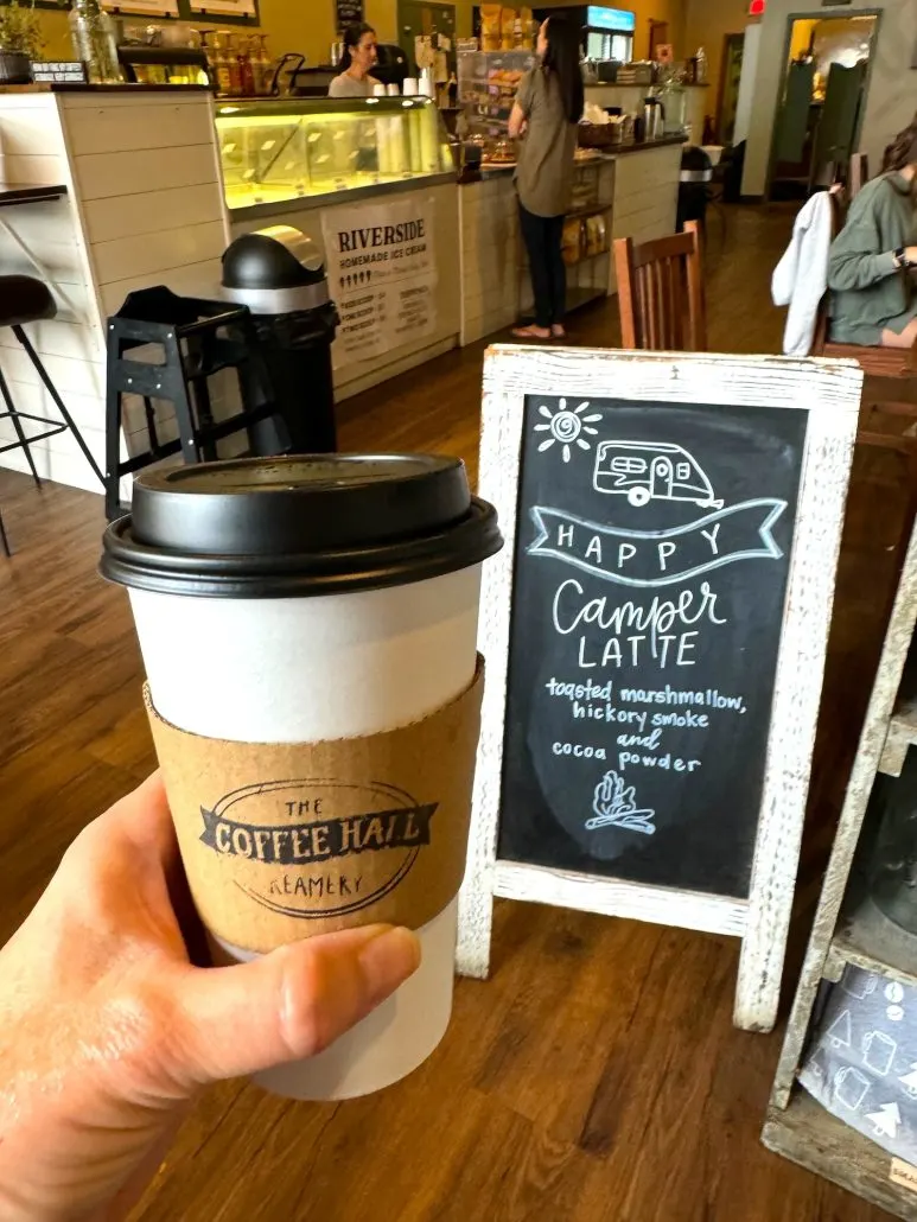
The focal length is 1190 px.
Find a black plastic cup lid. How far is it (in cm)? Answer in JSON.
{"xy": [301, 524], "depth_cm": 26.3}
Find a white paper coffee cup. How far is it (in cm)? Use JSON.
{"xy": [313, 700], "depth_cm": 27.7}
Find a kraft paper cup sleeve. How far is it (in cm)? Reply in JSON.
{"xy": [323, 823], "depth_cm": 28.9}
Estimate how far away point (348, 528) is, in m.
0.266
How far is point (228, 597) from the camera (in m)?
0.260
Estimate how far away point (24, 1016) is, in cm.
30.0
